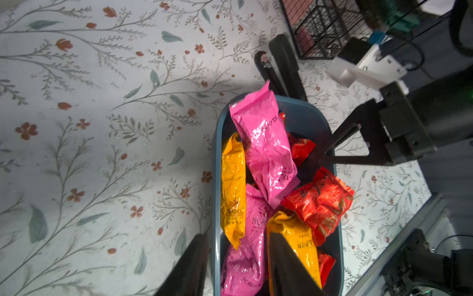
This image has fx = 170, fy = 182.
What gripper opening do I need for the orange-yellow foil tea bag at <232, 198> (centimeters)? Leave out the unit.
2

